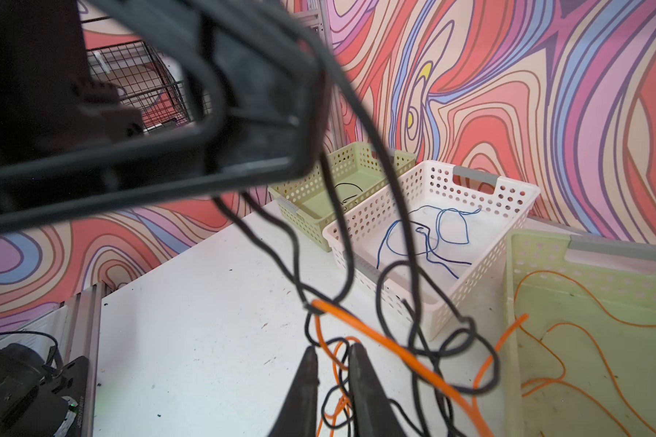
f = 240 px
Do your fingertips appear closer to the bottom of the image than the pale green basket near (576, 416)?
No.
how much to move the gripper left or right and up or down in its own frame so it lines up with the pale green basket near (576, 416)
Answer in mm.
Shift 241 millimetres right and 181 millimetres down.
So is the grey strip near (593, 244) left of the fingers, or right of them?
My answer: right.
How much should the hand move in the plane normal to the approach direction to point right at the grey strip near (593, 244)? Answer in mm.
The gripper should go 313 millimetres right and 69 millimetres down.
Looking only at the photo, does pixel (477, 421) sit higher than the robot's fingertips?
No.
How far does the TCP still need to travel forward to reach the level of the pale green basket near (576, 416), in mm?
Approximately 67 millimetres.
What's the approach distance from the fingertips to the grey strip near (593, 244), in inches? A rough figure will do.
The grey strip near (593, 244) is 7 inches ahead.
